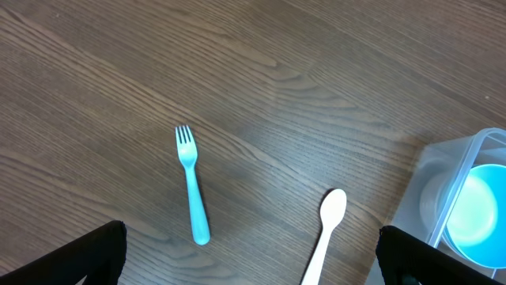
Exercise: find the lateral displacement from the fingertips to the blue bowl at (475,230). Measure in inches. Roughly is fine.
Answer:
12in right
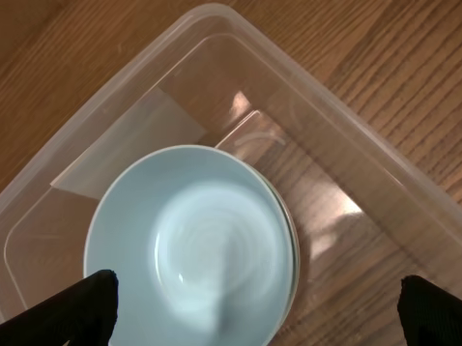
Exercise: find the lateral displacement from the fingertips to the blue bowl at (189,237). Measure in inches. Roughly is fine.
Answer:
2in left
